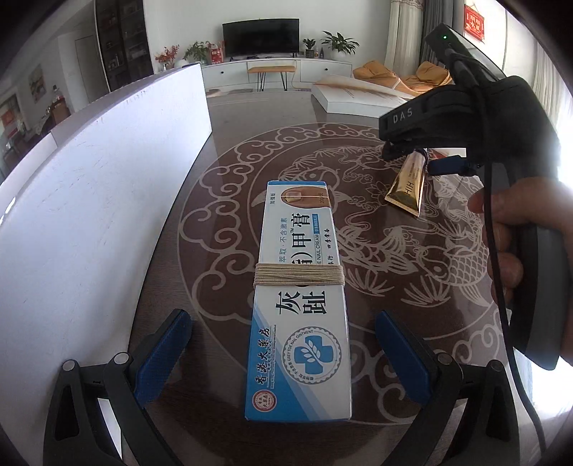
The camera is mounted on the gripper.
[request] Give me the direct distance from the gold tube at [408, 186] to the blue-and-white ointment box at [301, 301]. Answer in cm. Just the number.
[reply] 15.5
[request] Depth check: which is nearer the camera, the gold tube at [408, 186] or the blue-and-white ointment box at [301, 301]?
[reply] blue-and-white ointment box
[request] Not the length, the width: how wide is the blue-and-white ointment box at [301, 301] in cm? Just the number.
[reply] 4.1
